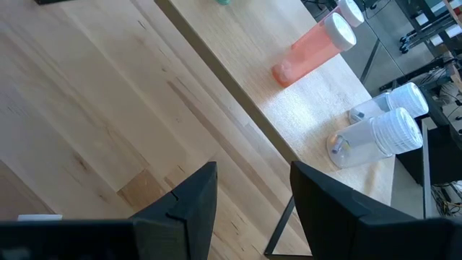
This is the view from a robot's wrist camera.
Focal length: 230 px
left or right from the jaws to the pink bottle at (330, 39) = right
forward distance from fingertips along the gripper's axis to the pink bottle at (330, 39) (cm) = 7.7
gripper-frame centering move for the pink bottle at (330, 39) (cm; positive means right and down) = 5.5, -5.8
